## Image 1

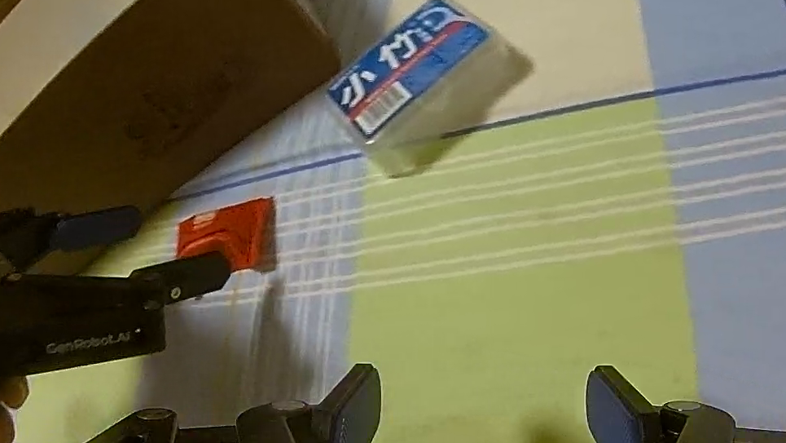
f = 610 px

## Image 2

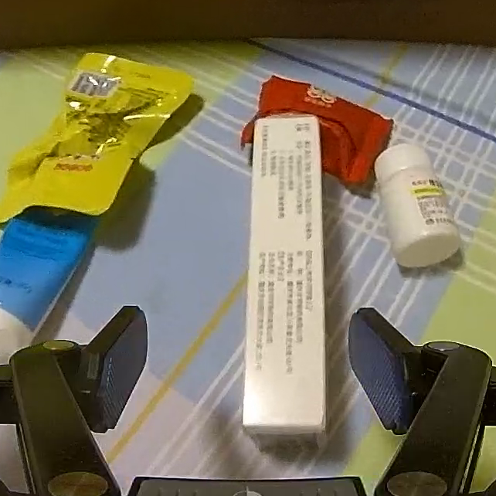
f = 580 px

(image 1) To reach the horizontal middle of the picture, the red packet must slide right.
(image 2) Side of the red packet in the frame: right.
